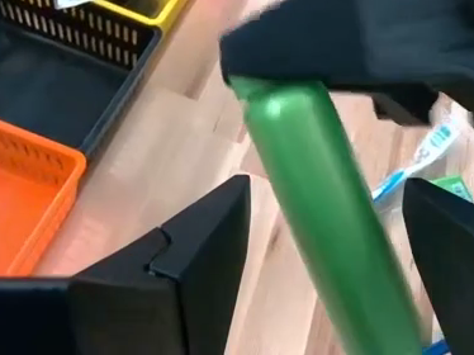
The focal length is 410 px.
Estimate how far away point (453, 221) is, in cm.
8.0
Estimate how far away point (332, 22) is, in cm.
10.4
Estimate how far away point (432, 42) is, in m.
0.104
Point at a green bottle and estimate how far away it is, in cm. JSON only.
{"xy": [331, 219], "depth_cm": 10.1}
